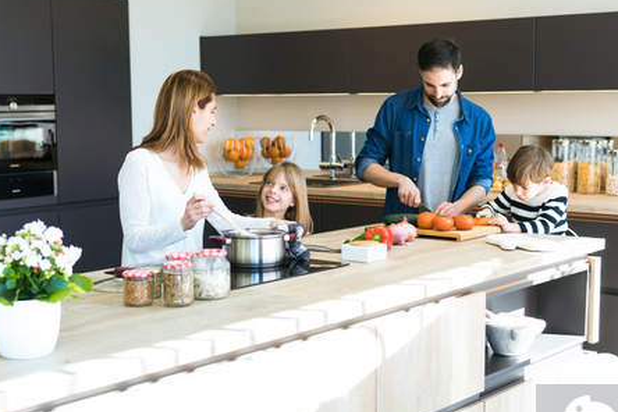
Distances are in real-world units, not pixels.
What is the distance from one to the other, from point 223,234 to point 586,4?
308 centimetres

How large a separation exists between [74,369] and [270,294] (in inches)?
30.4

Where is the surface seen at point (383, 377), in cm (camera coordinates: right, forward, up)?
(20, 256, -46)

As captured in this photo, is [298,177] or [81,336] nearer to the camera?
[81,336]

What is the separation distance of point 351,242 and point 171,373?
3.88ft

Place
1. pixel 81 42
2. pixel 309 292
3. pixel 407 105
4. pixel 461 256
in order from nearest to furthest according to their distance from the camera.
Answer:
1. pixel 309 292
2. pixel 461 256
3. pixel 407 105
4. pixel 81 42

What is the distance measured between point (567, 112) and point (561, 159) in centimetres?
32

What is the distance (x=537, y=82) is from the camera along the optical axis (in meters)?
5.08

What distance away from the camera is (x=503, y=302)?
3564 millimetres

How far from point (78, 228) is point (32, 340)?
3.64 m

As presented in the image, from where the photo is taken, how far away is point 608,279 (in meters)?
4.64

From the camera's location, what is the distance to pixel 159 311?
90.5 inches

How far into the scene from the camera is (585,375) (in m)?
2.22

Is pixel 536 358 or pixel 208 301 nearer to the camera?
pixel 208 301

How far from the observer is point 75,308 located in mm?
2325

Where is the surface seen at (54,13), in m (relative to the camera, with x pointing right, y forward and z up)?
(-1.36, 5.20, 1.03)

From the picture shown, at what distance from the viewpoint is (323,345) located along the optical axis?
7.75 ft

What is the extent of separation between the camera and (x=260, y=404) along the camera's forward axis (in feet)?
7.24

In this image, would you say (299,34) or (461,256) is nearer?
(461,256)

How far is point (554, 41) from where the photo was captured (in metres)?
4.99

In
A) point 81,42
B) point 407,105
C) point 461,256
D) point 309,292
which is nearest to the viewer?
point 309,292

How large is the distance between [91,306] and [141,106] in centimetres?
393

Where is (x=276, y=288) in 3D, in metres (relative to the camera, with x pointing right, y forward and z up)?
(-0.09, 2.59, -0.22)
